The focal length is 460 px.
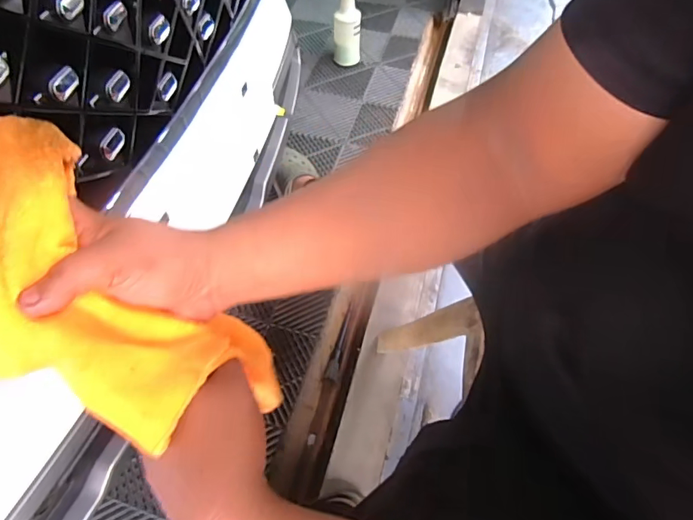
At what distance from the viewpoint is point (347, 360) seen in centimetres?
100.6

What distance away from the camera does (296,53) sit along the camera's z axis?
100.5 centimetres

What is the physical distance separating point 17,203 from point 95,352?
0.326 feet

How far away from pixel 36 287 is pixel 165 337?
8.5cm

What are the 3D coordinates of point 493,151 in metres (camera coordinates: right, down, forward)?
(0.099, -0.074, 0.319)

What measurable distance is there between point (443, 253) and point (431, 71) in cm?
151.9

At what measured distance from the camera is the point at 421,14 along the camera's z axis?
71.20 inches

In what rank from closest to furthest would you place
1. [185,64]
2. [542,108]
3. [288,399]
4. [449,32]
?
[542,108] → [185,64] → [288,399] → [449,32]

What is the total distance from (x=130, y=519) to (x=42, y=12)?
797mm

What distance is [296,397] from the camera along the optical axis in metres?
0.936

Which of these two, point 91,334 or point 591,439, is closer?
point 91,334

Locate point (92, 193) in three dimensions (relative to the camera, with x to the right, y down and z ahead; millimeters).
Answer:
(-232, -61, 408)

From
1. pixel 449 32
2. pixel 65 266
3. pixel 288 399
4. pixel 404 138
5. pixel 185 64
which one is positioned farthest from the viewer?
pixel 449 32

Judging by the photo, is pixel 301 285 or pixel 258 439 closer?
pixel 258 439

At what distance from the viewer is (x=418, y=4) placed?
1.859 metres

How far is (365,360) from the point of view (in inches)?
38.16

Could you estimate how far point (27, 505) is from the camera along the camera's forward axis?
438 mm

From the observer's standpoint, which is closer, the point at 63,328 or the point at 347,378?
the point at 63,328

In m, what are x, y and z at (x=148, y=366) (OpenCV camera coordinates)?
(-0.125, 0.067, 0.290)

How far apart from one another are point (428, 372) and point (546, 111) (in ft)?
2.453

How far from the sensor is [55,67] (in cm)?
31.1

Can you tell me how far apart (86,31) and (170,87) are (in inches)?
5.83

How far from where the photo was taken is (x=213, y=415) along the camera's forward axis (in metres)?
0.297
